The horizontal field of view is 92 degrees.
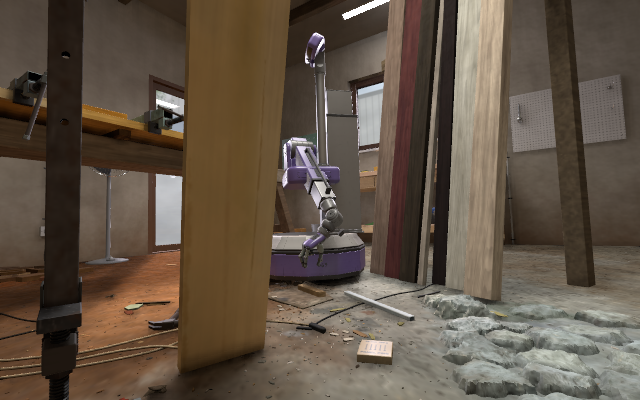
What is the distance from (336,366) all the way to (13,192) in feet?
10.63

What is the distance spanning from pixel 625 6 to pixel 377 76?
8.370 feet

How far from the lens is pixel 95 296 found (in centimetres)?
146.2

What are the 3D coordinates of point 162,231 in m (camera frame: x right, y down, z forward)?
(-2.758, 0.552, 5.457)

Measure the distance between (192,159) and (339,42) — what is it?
452.7 centimetres

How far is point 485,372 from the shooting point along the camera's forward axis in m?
0.60

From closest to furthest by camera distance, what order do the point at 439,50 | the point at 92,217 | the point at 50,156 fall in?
the point at 50,156 → the point at 439,50 → the point at 92,217

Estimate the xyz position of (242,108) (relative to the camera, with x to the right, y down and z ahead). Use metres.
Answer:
(-0.168, -0.198, 0.676)

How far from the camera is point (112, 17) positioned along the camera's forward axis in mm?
3326

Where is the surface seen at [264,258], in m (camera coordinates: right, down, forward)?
(-0.136, 0.143, 0.761)

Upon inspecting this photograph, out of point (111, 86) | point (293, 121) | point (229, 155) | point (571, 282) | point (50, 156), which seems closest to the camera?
point (50, 156)

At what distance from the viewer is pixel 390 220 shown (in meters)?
1.74

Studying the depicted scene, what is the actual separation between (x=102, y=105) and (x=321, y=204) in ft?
9.82

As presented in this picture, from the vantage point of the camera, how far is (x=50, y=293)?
0.48 metres

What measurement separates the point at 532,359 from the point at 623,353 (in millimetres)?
196

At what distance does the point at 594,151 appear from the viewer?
120.08 inches

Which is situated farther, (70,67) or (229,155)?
(229,155)

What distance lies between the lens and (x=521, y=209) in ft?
11.02

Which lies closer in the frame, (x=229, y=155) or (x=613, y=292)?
(x=229, y=155)

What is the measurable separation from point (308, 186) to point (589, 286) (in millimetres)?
1321

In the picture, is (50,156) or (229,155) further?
(229,155)

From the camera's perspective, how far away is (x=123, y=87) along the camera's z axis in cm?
337.7

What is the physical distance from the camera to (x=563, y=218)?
4.665 feet
